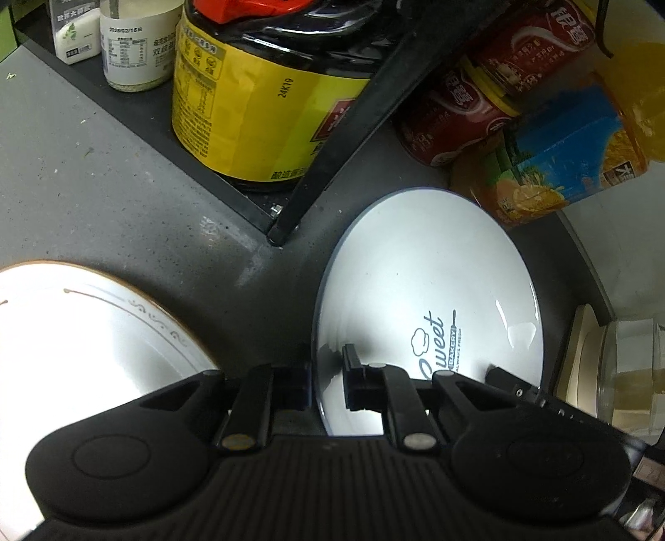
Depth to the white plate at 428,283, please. approx. 19.7 cm
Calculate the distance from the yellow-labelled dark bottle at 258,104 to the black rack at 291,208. approx. 5.0 cm
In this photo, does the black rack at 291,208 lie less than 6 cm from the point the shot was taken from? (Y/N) N
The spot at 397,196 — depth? approx. 17.0 cm
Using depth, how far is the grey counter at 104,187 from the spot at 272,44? approx. 12.9 cm
